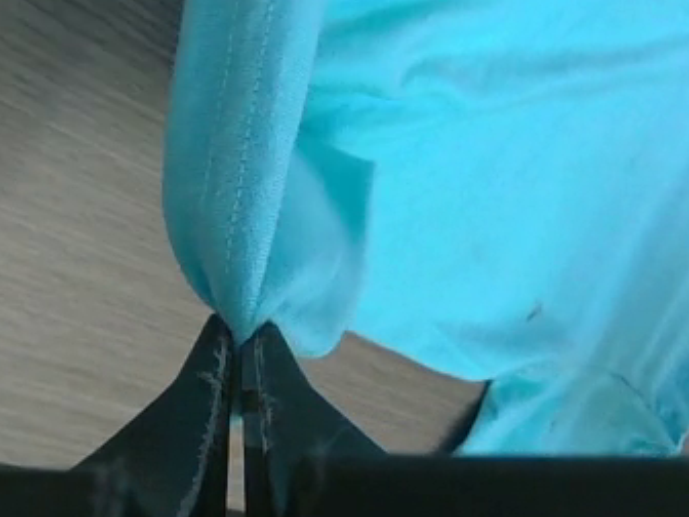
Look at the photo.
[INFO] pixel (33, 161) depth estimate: 9 inches
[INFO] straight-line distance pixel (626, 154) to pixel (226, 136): 12 inches
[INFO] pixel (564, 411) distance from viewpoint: 18 inches
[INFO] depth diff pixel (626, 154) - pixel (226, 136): 10 inches
